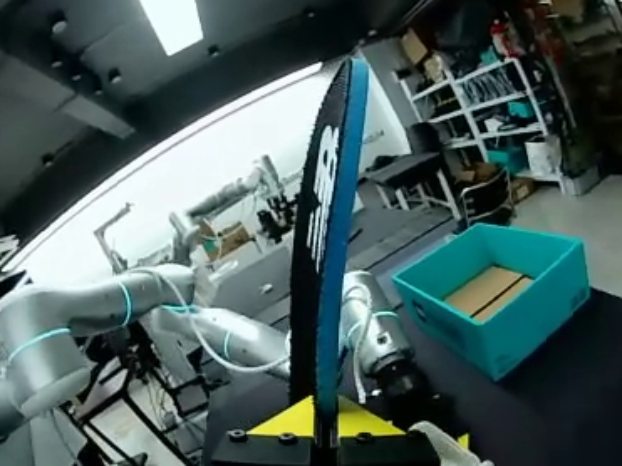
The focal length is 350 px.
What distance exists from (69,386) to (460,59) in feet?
13.643

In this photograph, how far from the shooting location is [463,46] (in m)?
2.976

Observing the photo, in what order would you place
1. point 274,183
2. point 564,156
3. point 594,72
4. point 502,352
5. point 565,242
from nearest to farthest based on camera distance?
point 502,352
point 565,242
point 274,183
point 564,156
point 594,72

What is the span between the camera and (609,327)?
0.464 metres

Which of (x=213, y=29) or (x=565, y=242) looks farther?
(x=213, y=29)

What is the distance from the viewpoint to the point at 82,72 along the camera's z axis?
9.036 ft

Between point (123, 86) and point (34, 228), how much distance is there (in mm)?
2615

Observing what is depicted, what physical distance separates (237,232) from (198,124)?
1.618 meters

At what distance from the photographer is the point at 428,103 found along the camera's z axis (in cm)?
471.8

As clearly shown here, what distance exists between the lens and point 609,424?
1.013ft

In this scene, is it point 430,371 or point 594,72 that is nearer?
point 430,371

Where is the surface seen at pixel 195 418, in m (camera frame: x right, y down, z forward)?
(-0.725, 1.111, 1.858)

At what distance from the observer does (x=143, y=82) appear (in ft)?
13.301

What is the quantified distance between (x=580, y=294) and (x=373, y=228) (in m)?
1.400

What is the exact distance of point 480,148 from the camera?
3.912 m

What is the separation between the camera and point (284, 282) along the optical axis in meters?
1.834

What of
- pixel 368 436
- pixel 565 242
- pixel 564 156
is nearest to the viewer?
pixel 368 436

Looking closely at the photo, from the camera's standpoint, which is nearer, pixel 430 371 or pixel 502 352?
pixel 502 352

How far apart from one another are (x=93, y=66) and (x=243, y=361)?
148.78 inches

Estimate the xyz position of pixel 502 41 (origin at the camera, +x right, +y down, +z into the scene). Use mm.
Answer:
(1717, -1835, 2568)

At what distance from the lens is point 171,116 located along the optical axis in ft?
14.823

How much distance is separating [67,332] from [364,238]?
1.572 m

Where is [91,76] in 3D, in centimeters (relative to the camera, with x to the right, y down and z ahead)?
(-237.3, -175.4, 301.1)
